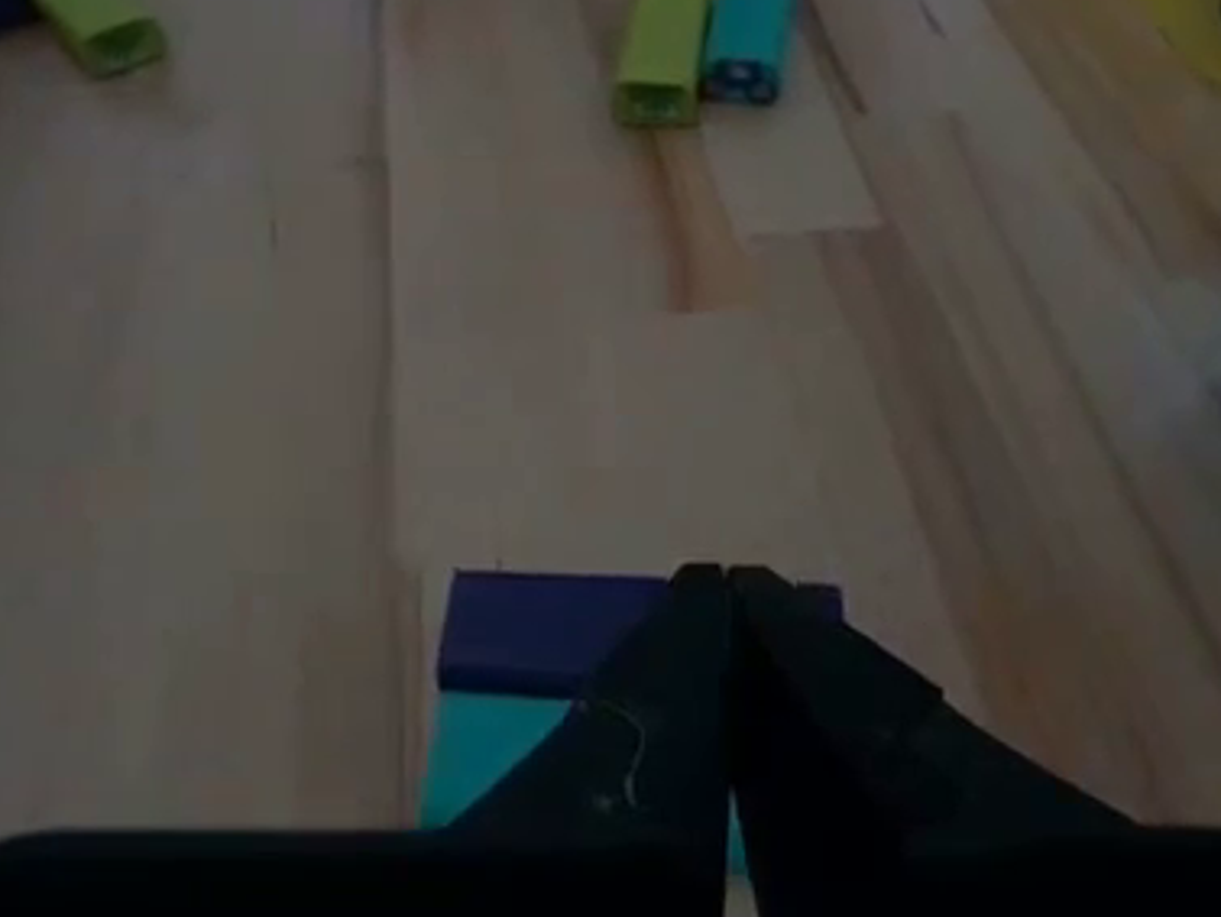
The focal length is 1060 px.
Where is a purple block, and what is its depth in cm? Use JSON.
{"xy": [532, 623], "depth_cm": 19.9}
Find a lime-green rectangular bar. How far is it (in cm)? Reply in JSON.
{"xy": [108, 34], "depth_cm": 32.5}
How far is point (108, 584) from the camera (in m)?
0.219
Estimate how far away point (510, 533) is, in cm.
22.8
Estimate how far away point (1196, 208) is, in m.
0.297
